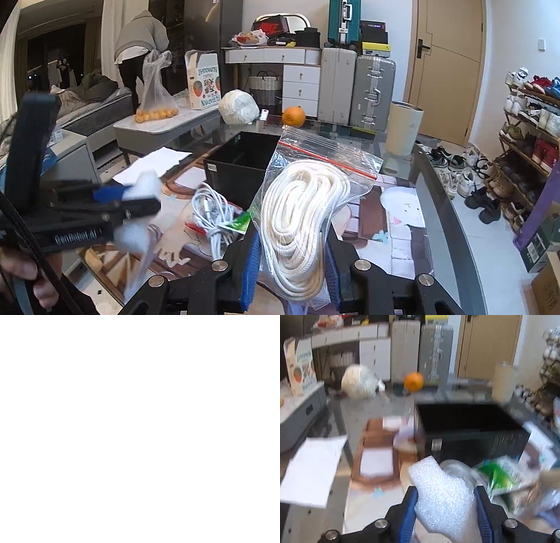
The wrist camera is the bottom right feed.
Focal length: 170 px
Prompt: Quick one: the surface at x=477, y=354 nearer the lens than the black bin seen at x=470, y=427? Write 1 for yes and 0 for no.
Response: 0

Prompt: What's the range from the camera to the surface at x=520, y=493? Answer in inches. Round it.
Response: 7 inches

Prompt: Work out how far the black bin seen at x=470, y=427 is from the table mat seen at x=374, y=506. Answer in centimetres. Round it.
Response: 25 centimetres

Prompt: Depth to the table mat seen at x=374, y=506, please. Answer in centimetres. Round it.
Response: 21 centimetres

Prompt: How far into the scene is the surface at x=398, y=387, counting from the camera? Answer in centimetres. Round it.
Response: 61 centimetres

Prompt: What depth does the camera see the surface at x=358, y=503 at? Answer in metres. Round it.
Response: 0.21 metres

